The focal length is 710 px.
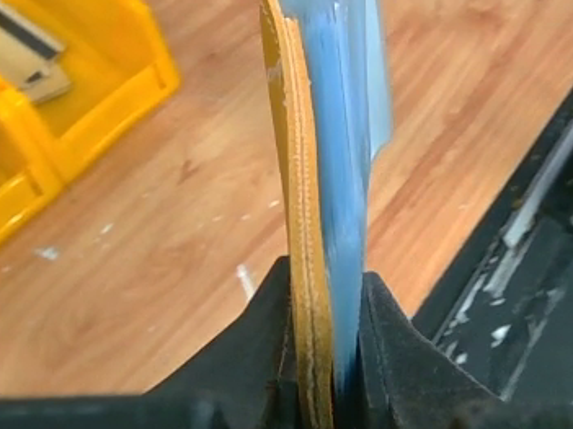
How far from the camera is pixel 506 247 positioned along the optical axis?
0.589 meters

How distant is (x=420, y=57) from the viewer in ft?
2.138

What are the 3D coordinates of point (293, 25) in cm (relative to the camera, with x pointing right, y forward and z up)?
(0.1, 10.4, 2.8)

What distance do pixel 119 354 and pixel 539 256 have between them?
0.351m

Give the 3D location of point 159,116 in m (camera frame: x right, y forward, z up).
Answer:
(-0.098, 0.554, 0.076)

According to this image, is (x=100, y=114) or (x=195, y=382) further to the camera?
(x=100, y=114)

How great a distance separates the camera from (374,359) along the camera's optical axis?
9.4 cm

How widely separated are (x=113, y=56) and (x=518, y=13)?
419mm

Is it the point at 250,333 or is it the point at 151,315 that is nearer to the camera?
the point at 250,333

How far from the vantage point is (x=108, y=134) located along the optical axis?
19.63 inches

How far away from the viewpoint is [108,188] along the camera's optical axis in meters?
0.519

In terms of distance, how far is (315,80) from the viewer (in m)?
0.101

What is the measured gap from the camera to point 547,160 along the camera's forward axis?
64.1 centimetres

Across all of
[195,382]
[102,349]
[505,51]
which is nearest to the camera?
[195,382]

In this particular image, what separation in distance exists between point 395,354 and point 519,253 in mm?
528

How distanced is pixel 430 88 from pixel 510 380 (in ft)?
0.879

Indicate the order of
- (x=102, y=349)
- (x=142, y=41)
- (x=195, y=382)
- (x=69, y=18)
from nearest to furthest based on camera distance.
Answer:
(x=195, y=382), (x=102, y=349), (x=142, y=41), (x=69, y=18)

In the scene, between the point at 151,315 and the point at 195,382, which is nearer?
the point at 195,382

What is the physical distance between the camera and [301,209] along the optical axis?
0.320 ft

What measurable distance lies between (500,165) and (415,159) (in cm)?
8.4

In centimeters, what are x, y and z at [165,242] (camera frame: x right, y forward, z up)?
(-8.5, 51.4, -1.9)

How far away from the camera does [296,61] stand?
10.1cm

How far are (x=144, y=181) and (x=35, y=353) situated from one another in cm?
14.1
